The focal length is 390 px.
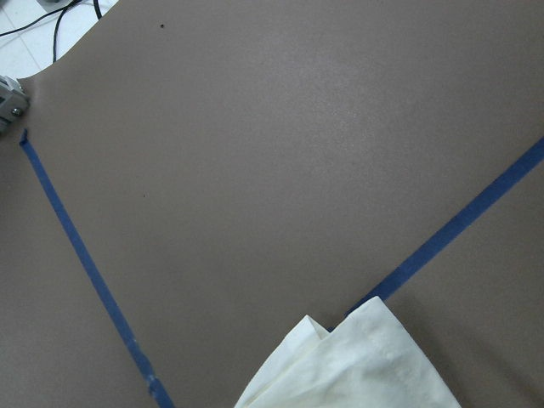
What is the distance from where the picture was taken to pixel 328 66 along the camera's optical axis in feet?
1.026

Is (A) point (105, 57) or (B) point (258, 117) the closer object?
(B) point (258, 117)

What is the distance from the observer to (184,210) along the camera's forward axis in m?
0.320

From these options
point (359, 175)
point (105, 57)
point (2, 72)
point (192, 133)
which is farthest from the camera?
point (2, 72)

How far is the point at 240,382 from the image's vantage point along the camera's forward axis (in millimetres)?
265

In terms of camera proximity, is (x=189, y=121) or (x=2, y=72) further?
(x=2, y=72)

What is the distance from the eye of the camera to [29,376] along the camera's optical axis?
0.324 meters

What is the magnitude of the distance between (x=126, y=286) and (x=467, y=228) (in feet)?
0.841

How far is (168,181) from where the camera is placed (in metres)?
0.333

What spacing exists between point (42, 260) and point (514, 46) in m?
0.415

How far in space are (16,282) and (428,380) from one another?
0.351 metres

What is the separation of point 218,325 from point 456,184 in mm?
189

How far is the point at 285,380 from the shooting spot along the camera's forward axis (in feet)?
0.768

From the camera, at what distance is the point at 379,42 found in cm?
30.3

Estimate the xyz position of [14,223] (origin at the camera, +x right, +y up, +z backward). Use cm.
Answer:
(-25.1, -2.1, -38.1)

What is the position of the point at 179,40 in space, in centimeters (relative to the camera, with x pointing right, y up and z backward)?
(-8.9, 15.6, -37.6)

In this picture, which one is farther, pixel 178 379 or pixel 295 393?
pixel 178 379

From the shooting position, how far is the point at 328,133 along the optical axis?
29.6 centimetres

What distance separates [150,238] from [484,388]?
25.3 centimetres

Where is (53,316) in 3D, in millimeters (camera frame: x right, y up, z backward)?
(-186, -97, -333)

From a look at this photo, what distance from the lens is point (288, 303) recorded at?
269 millimetres

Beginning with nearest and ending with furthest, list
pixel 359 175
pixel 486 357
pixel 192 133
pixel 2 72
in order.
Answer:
pixel 486 357 → pixel 359 175 → pixel 192 133 → pixel 2 72

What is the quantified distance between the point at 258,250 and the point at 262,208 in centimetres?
3.2
